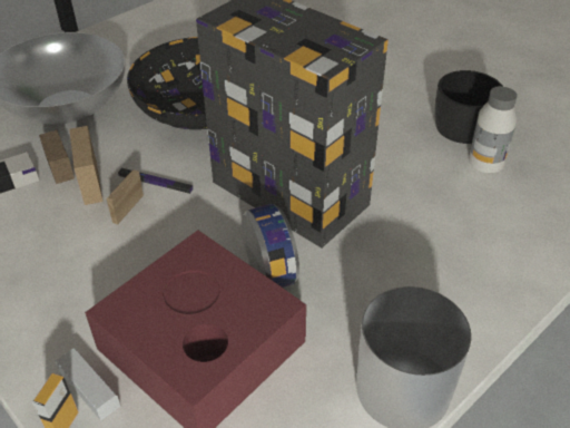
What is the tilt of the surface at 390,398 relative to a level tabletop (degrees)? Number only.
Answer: 89
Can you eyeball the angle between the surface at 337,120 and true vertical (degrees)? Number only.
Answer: 0
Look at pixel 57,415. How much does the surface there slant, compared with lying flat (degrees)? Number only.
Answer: 90
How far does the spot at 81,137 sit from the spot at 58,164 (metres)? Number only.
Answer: 0.04
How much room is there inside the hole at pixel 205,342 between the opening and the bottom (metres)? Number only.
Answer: 0.05
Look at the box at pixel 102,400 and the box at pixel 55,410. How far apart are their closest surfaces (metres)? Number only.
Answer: 0.01
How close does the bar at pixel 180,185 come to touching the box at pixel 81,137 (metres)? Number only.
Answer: 0.02
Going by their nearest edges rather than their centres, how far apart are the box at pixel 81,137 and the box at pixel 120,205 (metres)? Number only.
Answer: 0.03
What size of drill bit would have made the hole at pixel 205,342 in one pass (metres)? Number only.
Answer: 0.04
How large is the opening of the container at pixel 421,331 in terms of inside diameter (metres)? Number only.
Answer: 0.09
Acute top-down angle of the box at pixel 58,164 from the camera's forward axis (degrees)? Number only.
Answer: 26
